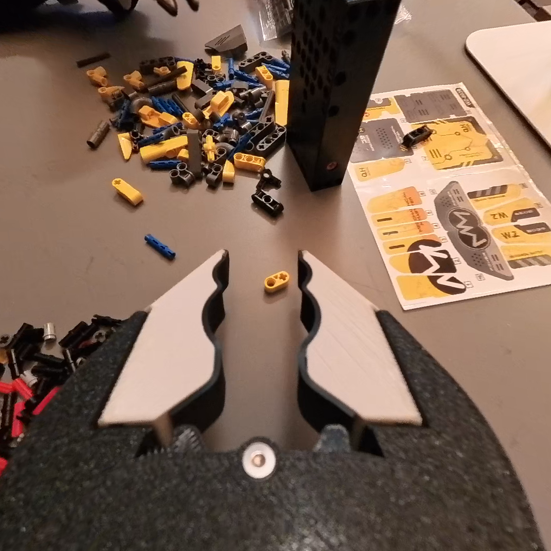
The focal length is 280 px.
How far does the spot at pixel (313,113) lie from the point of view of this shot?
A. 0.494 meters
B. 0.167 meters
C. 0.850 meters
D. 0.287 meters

B

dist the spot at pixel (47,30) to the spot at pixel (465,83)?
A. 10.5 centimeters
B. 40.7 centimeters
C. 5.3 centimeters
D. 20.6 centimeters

B

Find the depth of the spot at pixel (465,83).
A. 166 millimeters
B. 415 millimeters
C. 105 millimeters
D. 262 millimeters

D

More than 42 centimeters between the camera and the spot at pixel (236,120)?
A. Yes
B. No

B

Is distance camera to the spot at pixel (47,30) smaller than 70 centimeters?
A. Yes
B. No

A

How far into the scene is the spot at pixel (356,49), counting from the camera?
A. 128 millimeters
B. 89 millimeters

A

